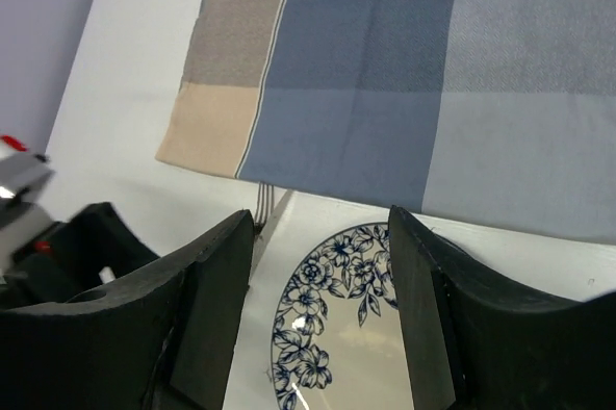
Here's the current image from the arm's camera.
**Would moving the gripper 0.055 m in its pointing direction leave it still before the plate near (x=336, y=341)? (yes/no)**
No.

